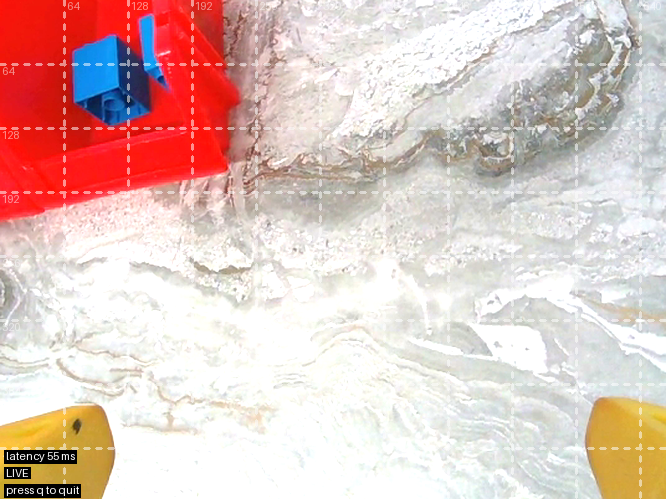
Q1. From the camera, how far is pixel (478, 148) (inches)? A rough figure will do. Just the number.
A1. 10

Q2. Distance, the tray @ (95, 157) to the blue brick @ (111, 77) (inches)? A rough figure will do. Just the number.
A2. 2

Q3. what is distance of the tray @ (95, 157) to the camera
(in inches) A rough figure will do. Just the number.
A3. 10

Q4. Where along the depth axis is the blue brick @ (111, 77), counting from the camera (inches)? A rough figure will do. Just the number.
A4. 11

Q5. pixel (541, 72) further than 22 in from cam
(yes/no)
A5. No.

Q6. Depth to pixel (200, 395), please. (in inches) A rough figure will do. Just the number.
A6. 10

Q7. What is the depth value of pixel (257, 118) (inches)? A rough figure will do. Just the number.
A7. 12

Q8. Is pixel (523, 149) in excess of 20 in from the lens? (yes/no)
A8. No.

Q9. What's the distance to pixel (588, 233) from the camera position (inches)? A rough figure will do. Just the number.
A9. 9

